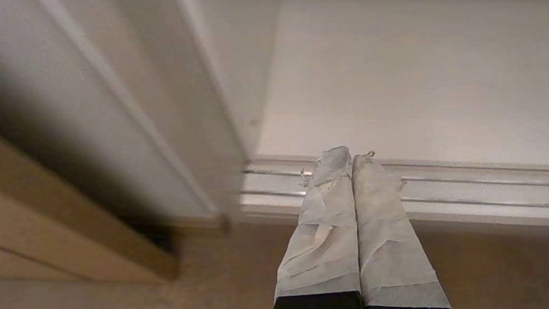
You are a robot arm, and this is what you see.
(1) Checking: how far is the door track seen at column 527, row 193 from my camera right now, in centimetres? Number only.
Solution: 61.9
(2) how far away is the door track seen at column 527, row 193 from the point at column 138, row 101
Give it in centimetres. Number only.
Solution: 61.4
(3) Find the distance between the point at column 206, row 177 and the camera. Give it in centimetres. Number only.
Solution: 56.9
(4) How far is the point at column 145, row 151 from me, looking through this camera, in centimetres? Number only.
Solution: 49.8
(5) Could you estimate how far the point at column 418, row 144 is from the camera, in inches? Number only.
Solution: 26.6
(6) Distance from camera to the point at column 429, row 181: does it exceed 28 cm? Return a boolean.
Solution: true
